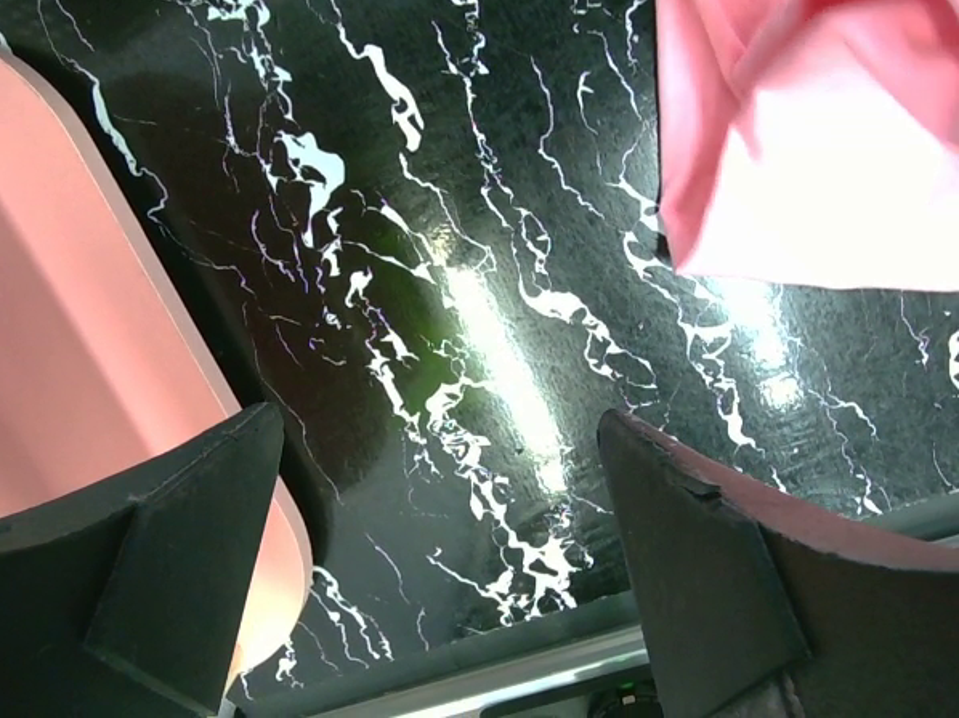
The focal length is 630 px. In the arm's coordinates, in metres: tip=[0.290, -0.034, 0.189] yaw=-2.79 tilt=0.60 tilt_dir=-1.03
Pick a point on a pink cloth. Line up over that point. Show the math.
Pink cloth: at (810, 60)
Spot straight below the gripper: (489, 283)
Error right in the picture ≈ 0.127 m
Error up in the picture ≈ 0.102 m
Picture right, in the arm's axes = (cos(yaw), sin(yaw)) = (cos(-2.79), sin(-2.79)) = (-0.939, -0.344)
Picture up, in the arm's axes = (-sin(yaw), cos(yaw)) = (0.344, -0.939)
Move = error right × picture right + error up × picture up = 0.127 × (-0.939, -0.344) + 0.102 × (0.344, -0.939) = (-0.084, -0.139) m
New position = tip + move = (0.290, -0.034) + (-0.084, -0.139) = (0.206, -0.173) m
Length of the move = √((-0.084)² + (-0.139)²) = 0.162 m
Already lined up (within 0.02 m)? 0.162 ≥ 0.02, so no
